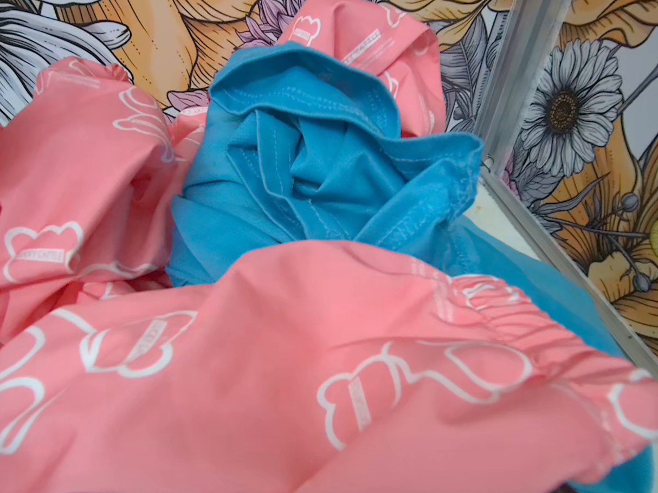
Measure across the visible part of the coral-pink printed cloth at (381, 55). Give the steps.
Real span ≈ 12.3 cm
Opposite edges: (307, 0), (444, 102)
Span in the image = √((444 − 307)² + (102 − 0)²) = 171 px
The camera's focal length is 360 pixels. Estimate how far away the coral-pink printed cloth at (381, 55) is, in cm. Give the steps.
Depth = focal length × real span / span in the image = 360 × 12.3 / 171 = 25.9 cm
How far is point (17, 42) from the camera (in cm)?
34.6
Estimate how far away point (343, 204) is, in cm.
16.3
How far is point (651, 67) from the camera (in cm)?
28.6
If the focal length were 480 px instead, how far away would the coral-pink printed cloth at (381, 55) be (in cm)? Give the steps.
Depth = focal length × real span / span in the image = 480 × 12.3 / 171 = 34.5 cm
